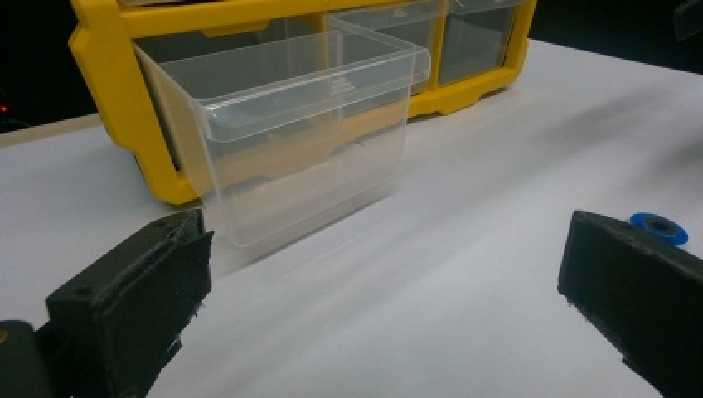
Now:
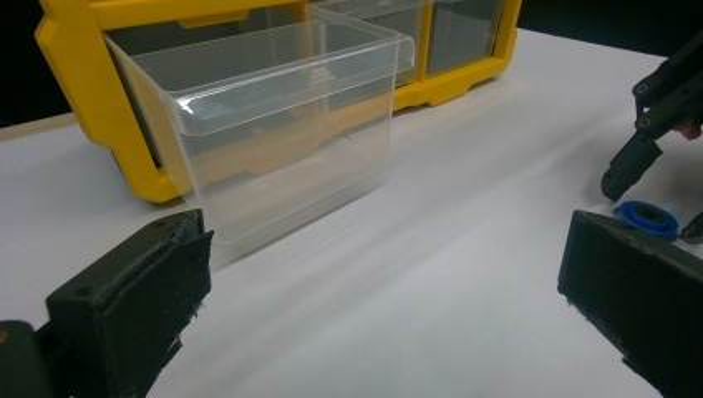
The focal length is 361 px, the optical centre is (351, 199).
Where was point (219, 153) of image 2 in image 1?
[240, 158]
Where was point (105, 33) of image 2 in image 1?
[134, 42]
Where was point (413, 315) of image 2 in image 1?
[423, 320]
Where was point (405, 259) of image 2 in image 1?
[415, 265]
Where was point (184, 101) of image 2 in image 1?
[212, 109]
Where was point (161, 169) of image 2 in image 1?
[180, 172]
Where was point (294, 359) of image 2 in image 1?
[307, 359]
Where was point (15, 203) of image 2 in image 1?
[40, 201]
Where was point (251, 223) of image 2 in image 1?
[267, 226]
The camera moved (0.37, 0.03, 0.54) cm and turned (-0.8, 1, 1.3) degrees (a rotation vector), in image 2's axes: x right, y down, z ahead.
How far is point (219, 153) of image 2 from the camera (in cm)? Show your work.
Same point in image 1: (240, 158)
Lens distortion: small
Corrected for the turn = (240, 158) rotated by (0.8, -1, -1.3) degrees = (232, 155)
Parallax in x = 232 - 219 = 13 px
Pixels from centre = 232 - 351 = -119 px
Depth = (focal length * move right - pixels from centre * move ahead) / parallax = (361 * 0.37 - (-119) * 0.54) / 13 = (133.57 - (-64.26)) / 13 = 197.83 / 13 = 15.2 cm
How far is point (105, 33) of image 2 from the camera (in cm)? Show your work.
Same point in image 1: (134, 42)
Lens distortion: small
Corrected for the turn = (134, 42) rotated by (0.8, -1, -1.3) degrees = (120, 39)
Parallax in x = 120 - 105 = 15 px
Pixels from centre = 120 - 351 = -231 px
Depth = (focal length * move right - pixels from centre * move ahead) / parallax = (361 * 0.37 - (-231) * 0.54) / 15 = (133.57 - (-124.74)) / 15 = 258.31 / 15 = 17.2 cm
